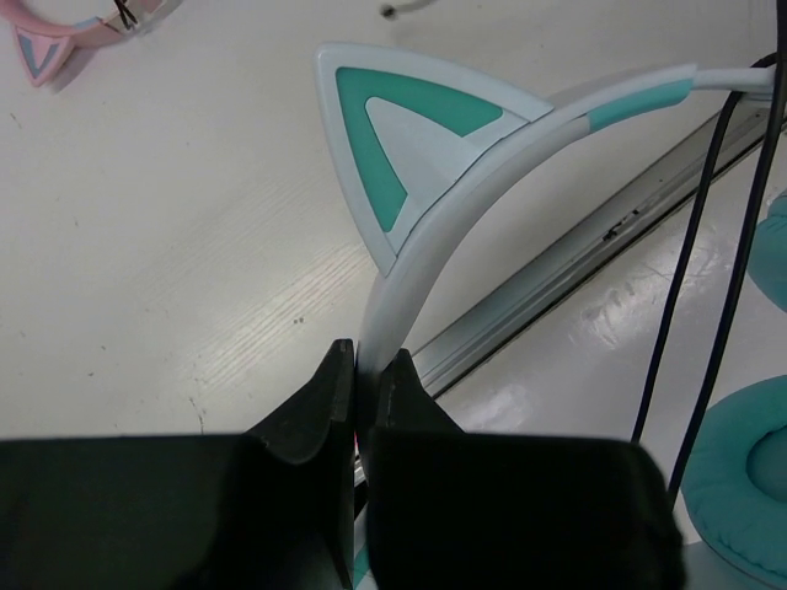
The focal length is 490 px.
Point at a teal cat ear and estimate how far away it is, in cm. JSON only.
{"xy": [411, 119], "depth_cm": 10.5}
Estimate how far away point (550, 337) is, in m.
0.405
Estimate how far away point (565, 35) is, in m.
0.402
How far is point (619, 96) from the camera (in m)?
0.099
